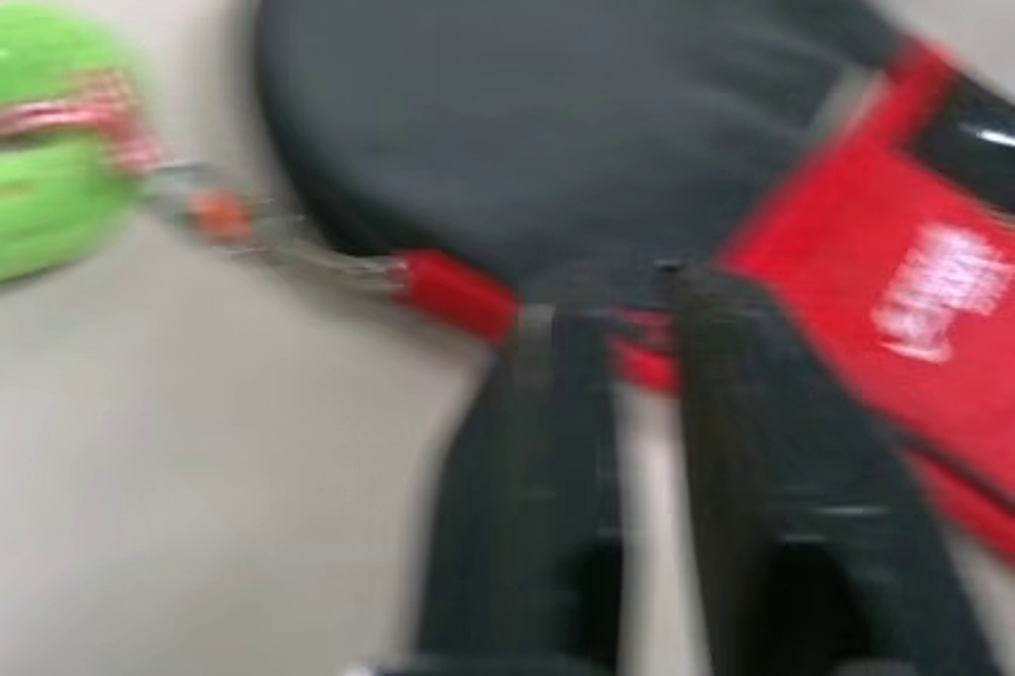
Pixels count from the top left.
Side to side, the width of the white logo is about 1.6 centimetres.
The estimated depth of the white logo from the camera is 20.1 centimetres.
